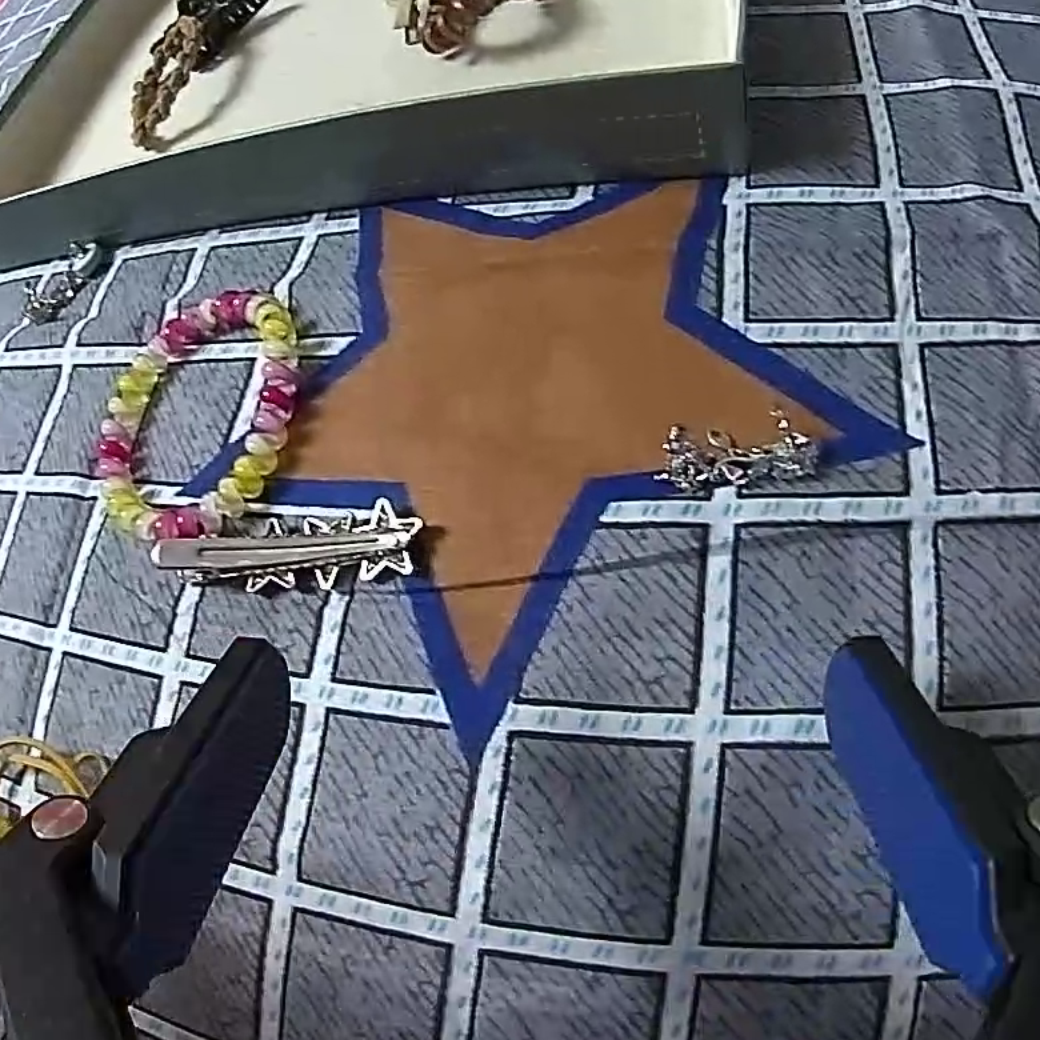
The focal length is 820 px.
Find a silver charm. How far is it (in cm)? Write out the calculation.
Pixel: (712, 460)
Edges: (667, 462), (815, 440)
Apparent size = √((815 - 667)² + (462 - 440)²) = 150 px
Physical size ≈ 3.1 cm
Depth = focal length · physical size / apparent size = 820 · 3.1 / 150 = 16.9 cm
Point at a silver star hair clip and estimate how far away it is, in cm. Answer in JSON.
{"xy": [372, 539], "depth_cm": 17.1}
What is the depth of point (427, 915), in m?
0.14
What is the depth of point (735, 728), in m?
0.14
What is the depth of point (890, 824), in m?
0.09
